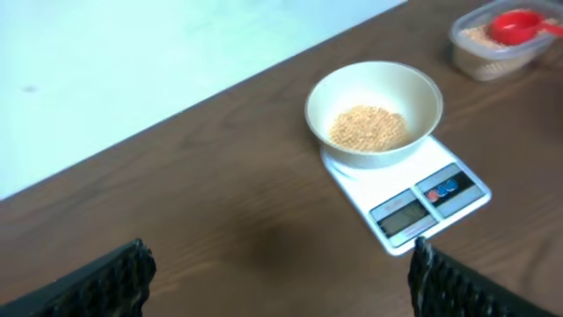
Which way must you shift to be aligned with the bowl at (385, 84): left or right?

right

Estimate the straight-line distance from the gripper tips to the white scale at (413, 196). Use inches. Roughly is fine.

Distance is 13 in.

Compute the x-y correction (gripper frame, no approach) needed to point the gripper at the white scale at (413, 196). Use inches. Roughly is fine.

You'd move 7 in right and 5 in down.

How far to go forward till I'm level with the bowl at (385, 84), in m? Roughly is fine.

The bowl at (385, 84) is 0.36 m ahead.

